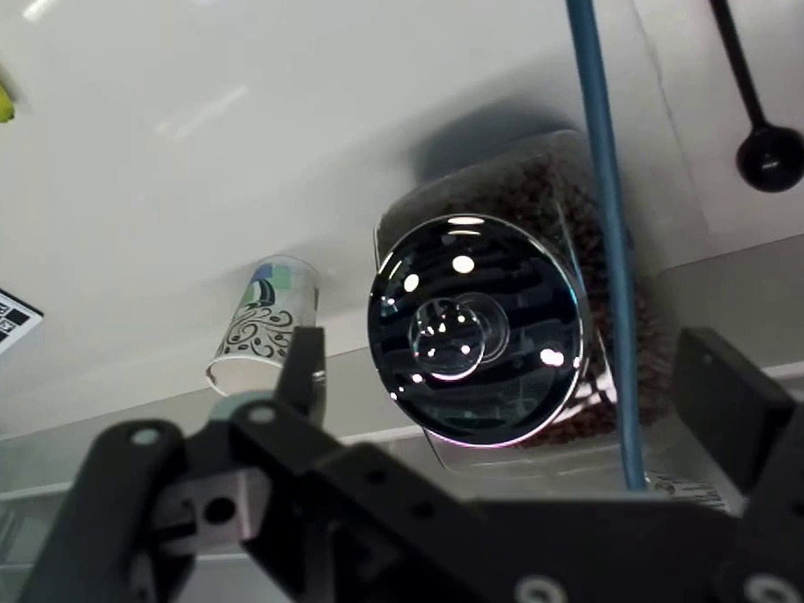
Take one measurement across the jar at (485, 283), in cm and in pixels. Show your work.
True span ≈ 19.4 cm
Opposite edges: (474, 165), (504, 472)
Apparent span = √((504 - 474)² + (472 - 165)²) = 308 px
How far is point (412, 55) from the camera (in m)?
0.39
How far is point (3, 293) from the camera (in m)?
0.69
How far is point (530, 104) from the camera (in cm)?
40.9
